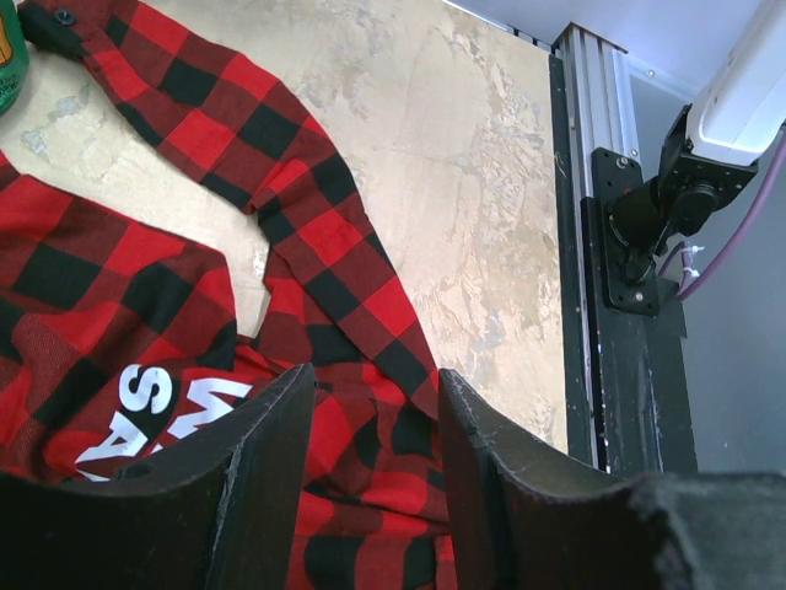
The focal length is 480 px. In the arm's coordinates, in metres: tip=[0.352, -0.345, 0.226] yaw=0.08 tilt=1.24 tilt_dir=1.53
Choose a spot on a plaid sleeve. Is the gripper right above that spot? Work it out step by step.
Plaid sleeve: pixel (214, 113)
Going straight down, the gripper lands at: (282, 437)
Error right in the image ≈ -0.079 m
Error up in the image ≈ 0.244 m
Image right, in the arm's axes = (cos(yaw), sin(yaw)) = (cos(0.08), sin(0.08)) = (0.997, 0.080)
Image up, in the arm's axes = (-sin(yaw), cos(yaw)) = (-0.080, 0.997)
Move = error right × image right + error up × image up = -0.079 × (0.997, 0.080) + 0.244 × (-0.080, 0.997) = (-0.098, 0.237) m
Target = tip + move = (0.352, -0.345) + (-0.098, 0.237) = (0.254, -0.108) m
Distance to move = √((-0.098)² + 0.237²) = 0.256 m
Lined up (within 0.02 m)? 0.256 ≥ 0.02, so no
